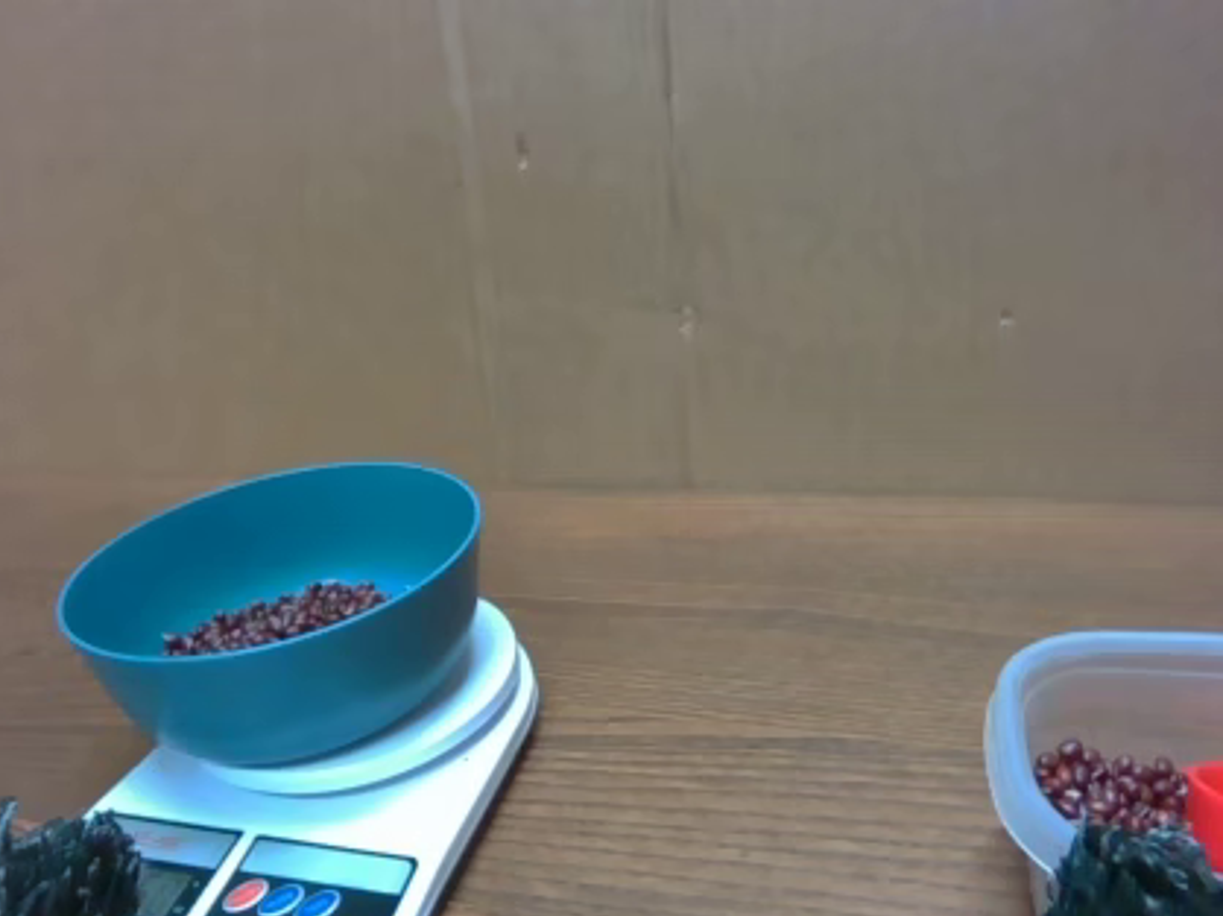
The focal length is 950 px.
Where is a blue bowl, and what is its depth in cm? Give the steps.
Location: (273, 703)
Endpoints: (88, 667), (474, 570)
Size in pixels = sqrt((474 - 88)^2 + (667 - 570)^2) = 398 px
Actual size: about 13.7 cm
Distance from the camera = focal length * actual size / size in pixels = 950 * 13.7 / 398 = 32.7 cm
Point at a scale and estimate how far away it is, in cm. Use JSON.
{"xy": [299, 858], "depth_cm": 33.6}
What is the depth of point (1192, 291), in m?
0.511
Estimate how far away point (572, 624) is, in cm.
50.3
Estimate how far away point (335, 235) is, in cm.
65.7
